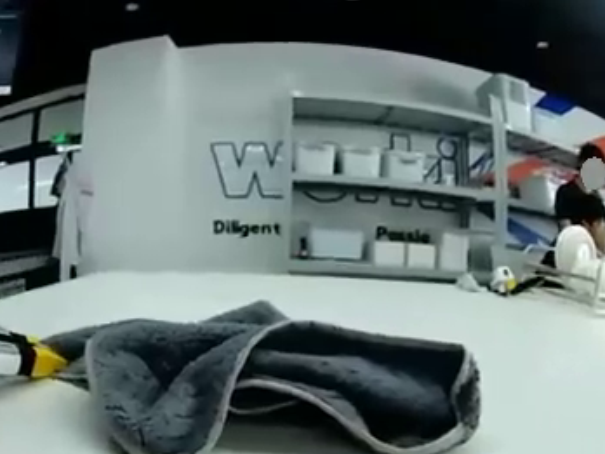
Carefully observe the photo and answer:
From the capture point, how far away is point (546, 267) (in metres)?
1.12

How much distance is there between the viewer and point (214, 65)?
2.94 metres

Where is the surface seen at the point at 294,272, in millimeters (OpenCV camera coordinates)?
(-55, 323, 2626)

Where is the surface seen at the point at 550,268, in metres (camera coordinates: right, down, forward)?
(0.892, 0.089, 1.097)

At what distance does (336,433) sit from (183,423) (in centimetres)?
11.8

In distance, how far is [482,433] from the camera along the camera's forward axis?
245mm

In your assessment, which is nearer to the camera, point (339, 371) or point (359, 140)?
point (339, 371)

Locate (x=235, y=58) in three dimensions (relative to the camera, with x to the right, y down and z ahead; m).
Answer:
(-0.512, -1.504, 2.960)

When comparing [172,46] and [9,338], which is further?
[172,46]

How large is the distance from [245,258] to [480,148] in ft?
7.55

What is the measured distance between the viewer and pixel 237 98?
2.94 metres

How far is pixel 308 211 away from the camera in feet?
9.62

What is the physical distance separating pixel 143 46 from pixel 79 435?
3237 millimetres

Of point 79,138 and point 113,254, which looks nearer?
point 113,254

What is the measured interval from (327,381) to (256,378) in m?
0.05

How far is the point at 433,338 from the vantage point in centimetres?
54.0

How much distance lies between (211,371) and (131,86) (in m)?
3.06

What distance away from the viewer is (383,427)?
22.2 centimetres

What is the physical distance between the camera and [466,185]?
9.784ft

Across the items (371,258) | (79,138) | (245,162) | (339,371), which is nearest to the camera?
(339,371)

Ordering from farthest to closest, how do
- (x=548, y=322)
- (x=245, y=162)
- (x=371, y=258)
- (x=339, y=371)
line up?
(x=245, y=162)
(x=371, y=258)
(x=548, y=322)
(x=339, y=371)

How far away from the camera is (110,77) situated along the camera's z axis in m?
2.66

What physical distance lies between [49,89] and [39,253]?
7.049 ft
